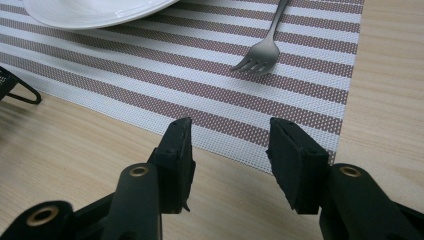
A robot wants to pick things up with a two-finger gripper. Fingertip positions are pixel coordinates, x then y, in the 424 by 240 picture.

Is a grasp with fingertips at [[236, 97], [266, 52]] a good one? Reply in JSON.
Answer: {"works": false, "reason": "slips"}

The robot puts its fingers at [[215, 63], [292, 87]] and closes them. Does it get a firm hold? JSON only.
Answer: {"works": true}

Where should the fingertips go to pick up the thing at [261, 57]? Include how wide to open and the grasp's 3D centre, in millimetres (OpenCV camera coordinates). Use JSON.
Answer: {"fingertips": [[225, 61], [289, 70]], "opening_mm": 48, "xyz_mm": [33, -40, 160]}

